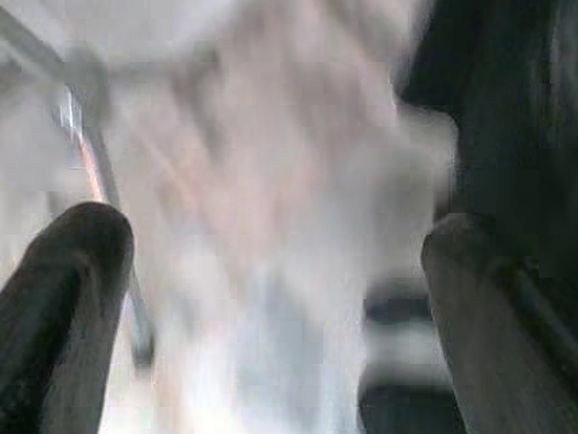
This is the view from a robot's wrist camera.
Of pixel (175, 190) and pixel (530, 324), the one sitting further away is pixel (175, 190).
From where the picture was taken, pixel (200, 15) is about 78.7 centimetres away.
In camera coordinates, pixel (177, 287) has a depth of 67.2 centimetres.
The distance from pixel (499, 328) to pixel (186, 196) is 65.0 centimetres.
